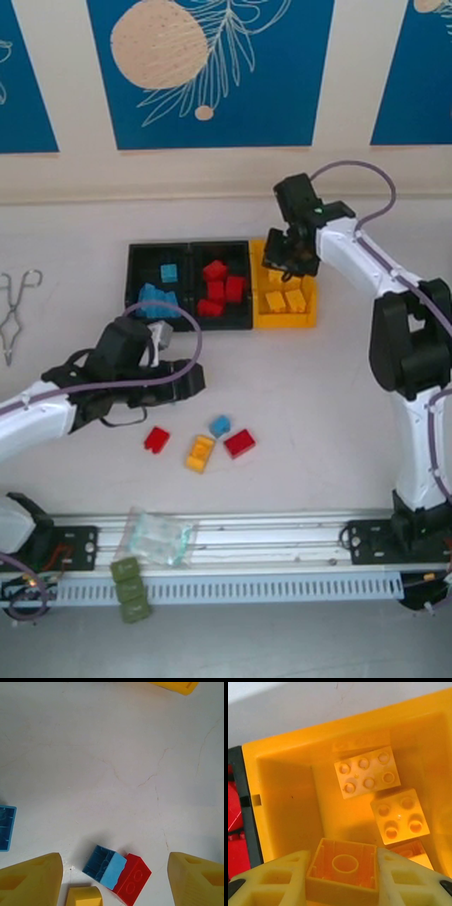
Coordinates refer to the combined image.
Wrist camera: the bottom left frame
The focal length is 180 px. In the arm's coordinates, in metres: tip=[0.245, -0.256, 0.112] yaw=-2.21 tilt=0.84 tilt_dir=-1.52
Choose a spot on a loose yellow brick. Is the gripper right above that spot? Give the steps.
Loose yellow brick: pixel (84, 898)
Going straight down, the gripper lands at: (46, 836)
Gap right in the picture ≈ 0.030 m
Gap up in the picture ≈ -0.059 m
Picture right, in the arm's axes = (cos(yaw), sin(yaw)) = (cos(-2.21), sin(-2.21)) = (-0.597, -0.803)
Picture up, in the arm's axes = (-sin(yaw), cos(yaw)) = (0.803, -0.597)
Move = gap right × picture right + gap up × picture up = 0.030 × (-0.597, -0.803) + (-0.059) × (0.803, -0.597) = (-0.065, 0.011) m
New position = tip + move = (0.245, -0.256) + (-0.065, 0.011) = (0.180, -0.245) m
Length of the move = √((-0.065)² + 0.011²) = 0.066 m
Lined up (within 0.02 m)? 0.066 ≥ 0.02, so no
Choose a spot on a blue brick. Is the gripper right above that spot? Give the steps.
Blue brick: pixel (104, 866)
Going straight down, the gripper lands at: (46, 836)
Gap right in the picture ≈ 0.053 m
Gap up in the picture ≈ -0.034 m
Picture right, in the arm's axes = (cos(yaw), sin(yaw)) = (cos(-2.21), sin(-2.21)) = (-0.597, -0.803)
Picture up, in the arm's axes = (-sin(yaw), cos(yaw)) = (0.803, -0.597)
Move = gap right × picture right + gap up × picture up = 0.053 × (-0.597, -0.803) + (-0.034) × (0.803, -0.597) = (-0.059, -0.022) m
New position = tip + move = (0.245, -0.256) + (-0.059, -0.022) = (0.186, -0.278) m
Length of the move = √((-0.059)² + (-0.022)²) = 0.063 m
Lined up (within 0.02 m)? 0.063 ≥ 0.02, so no
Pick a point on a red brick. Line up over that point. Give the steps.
Red brick: pixel (134, 880)
Going straight down, the gripper lands at: (46, 836)
Gap right in the picture ≈ 0.094 m
Gap up in the picture ≈ -0.059 m
Picture right, in the arm's axes = (cos(yaw), sin(yaw)) = (cos(-2.21), sin(-2.21)) = (-0.597, -0.803)
Picture up, in the arm's axes = (-sin(yaw), cos(yaw)) = (0.803, -0.597)
Move = gap right × picture right + gap up × picture up = 0.094 × (-0.597, -0.803) + (-0.059) × (0.803, -0.597) = (-0.103, -0.040) m
New position = tip + move = (0.245, -0.256) + (-0.103, -0.040) = (0.142, -0.296) m
Length of the move = √((-0.103)² + (-0.040)²) = 0.110 m
Already lined up (within 0.02 m)? 0.110 ≥ 0.02, so no
